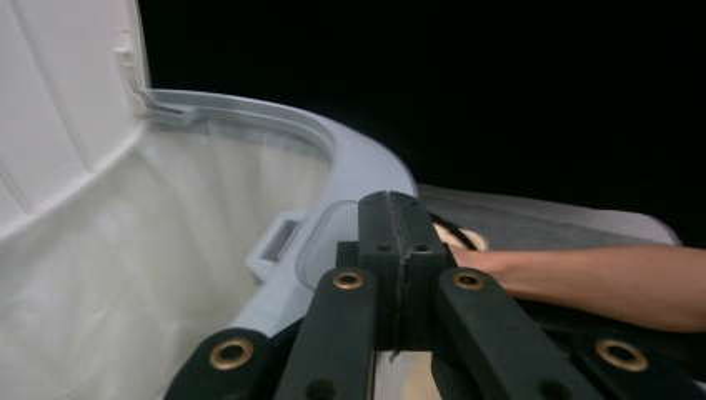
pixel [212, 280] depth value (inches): 11.7
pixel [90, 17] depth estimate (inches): 6.5
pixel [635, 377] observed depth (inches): 2.0
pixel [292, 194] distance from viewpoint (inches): 8.7
